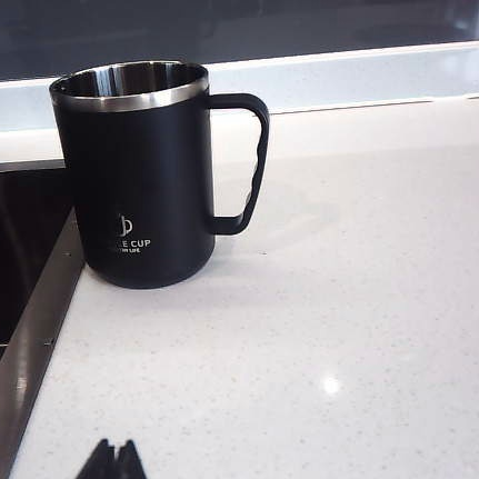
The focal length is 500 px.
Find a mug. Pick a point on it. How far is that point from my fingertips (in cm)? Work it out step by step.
Where the fingertips would meet: pixel (119, 461), depth ≈ 9.6 cm
Mug: pixel (131, 119), depth ≈ 23.8 cm
Forward = object depth - fingertip depth = 23.8 - 9.6 = 14.2 cm
Right of the fingertips ≈ -0.7 cm
Down from the fingertips ≈ -10.6 cm
Total distance = √(forward² + right² + down²) = √(14.2² + (-0.7)² + (-10.6)²) = 17.7 cm
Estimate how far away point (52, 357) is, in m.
0.251
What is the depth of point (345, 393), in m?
0.217
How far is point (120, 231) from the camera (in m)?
0.272
